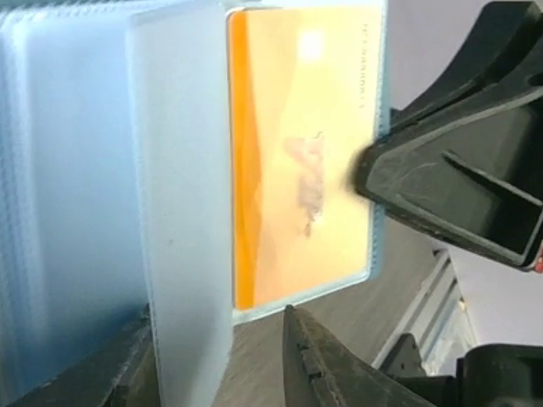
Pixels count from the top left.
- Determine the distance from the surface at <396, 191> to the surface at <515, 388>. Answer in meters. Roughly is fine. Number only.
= 0.34
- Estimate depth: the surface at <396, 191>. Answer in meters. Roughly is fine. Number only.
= 0.20
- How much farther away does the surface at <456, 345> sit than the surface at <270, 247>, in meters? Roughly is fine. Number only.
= 0.58
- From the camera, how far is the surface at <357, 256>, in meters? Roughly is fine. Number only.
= 0.20
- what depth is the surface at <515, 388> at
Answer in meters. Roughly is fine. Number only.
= 0.47
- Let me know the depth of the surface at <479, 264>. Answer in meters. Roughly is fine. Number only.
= 0.81
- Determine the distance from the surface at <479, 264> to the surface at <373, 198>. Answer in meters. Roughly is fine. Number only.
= 0.66
